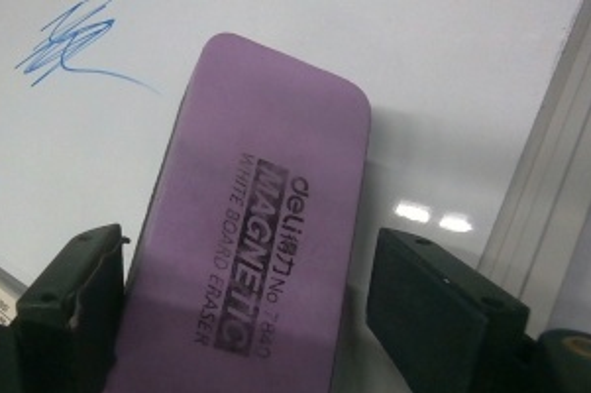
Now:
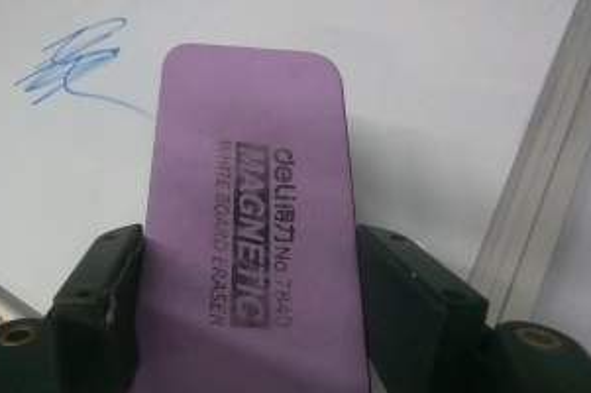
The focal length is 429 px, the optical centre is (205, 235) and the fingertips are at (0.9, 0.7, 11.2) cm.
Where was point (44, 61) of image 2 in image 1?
[42, 41]
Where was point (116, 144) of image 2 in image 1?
[112, 118]
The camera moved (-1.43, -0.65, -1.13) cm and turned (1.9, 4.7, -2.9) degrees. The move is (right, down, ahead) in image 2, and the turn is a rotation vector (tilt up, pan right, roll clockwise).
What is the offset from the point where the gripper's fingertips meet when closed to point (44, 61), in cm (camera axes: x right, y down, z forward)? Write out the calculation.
In image 1: (42, 41)
Lens distortion: small
Corrected for the turn = (42, 41) rotated by (-1.9, -4.7, 2.9) degrees = (13, 43)
Disparity in x = 13 - 44 = -31 px
Pixels from centre = 13 - 205 = -192 px
Depth = (focal length × move right - pixels from centre × move ahead) / disparity = (429 × (-1.43) - (-192) × (-1.13)) / (-31) = (-613.47 - 216.96) / (-31) = -830.43 / (-31) = 26.8 cm
Right of the camera = (x - centre x) × depth / focal length = (44 - 205) × 26.8 / 429 = -10.1 cm
Down from the camera = (y - centre y) × depth / focal length = (61 - 235) × 26.8 / 429 = -10.9 cm
From the fingertips = (right, down, depth) - fingertips = (-10.1, -10.9, 26.8) - (0.9, 0.7, 11.2) = (-11.0, -11.6, 15.6) cm
Between the fingers? no
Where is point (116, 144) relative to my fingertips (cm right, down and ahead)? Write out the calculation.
In image 1: (112, 118)
Lens distortion: small
Corrected for the turn = (112, 118) rotated by (-1.9, -4.7, 2.9) degrees = (81, 125)
Disparity in x = 81 - 116 = -35 px
Pixels from centre = 81 - 205 = -124 px
Depth = (focal length × move right - pixels from centre × move ahead) / disparity = (429 × (-1.43) - (-124) × (-1.13)) / (-35) = (-613.47 - 140.12) / (-35) = -753.59 / (-35) = 21.5 cm
Right of the camera = (x - centre x) × depth / focal length = (116 - 205) × 21.5 / 429 = -4.5 cm
Down from the camera = (y - centre y) × depth / focal length = (144 - 235) × 21.5 / 429 = -4.6 cm
From the fingertips = (right, down, depth) - fingertips = (-4.5, -4.6, 21.5) - (0.9, 0.7, 11.2) = (-5.4, -5.3, 10.3) cm
Between the fingers? no
